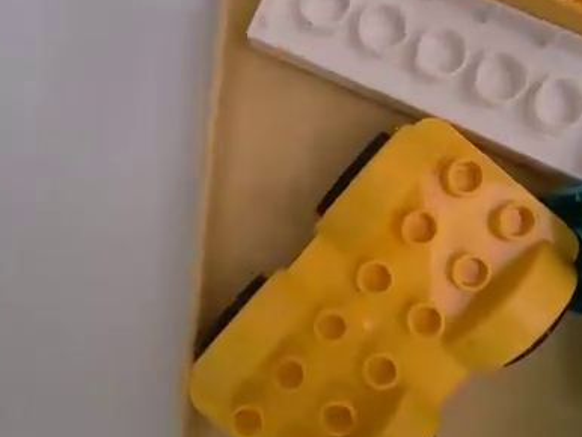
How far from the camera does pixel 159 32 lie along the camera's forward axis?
17.8cm

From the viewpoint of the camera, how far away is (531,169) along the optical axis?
16.5cm

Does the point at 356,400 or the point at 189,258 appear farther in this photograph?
the point at 189,258

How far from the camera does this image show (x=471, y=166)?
14.6cm

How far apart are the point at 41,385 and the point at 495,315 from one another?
13.4cm

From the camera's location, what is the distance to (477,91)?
157 mm

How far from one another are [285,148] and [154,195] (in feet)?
0.136

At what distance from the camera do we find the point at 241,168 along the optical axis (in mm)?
173

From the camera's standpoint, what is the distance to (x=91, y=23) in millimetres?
179

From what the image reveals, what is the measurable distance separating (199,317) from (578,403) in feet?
0.362

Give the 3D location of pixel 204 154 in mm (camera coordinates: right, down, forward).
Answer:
(-24, -17, 165)

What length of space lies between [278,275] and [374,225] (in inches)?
1.08

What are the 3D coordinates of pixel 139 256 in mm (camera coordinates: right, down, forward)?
(-46, 12, 175)

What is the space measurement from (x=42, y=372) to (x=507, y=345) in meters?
0.135

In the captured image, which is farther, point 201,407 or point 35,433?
point 35,433

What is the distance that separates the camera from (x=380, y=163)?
143 mm

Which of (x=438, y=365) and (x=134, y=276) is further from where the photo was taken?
(x=134, y=276)

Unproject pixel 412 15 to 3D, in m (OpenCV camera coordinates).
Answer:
(0.031, -0.052, 0.160)

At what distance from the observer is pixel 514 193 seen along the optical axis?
14.7 centimetres

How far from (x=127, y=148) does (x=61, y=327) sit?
0.059 m

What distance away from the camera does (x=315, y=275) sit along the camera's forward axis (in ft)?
0.493
